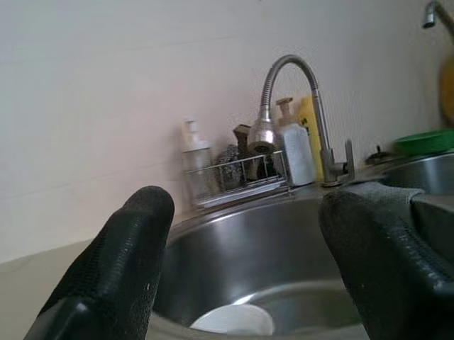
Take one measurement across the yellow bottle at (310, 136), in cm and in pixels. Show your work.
Physical size ≈ 19.2 cm
Endpoints: (303, 97), (318, 180)
Apparent size = √((318 - 303)² + (180 - 97)²) = 84 px
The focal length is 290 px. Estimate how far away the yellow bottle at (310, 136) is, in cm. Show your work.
Depth = focal length × physical size / apparent size = 290 × 19.2 / 84 = 66.3 cm
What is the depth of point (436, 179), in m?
0.638
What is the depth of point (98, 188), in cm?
55.9
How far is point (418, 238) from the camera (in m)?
0.064
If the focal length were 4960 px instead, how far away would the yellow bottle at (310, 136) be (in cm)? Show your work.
Depth = focal length × physical size / apparent size = 4960 × 19.2 / 84 = 1133.7 cm
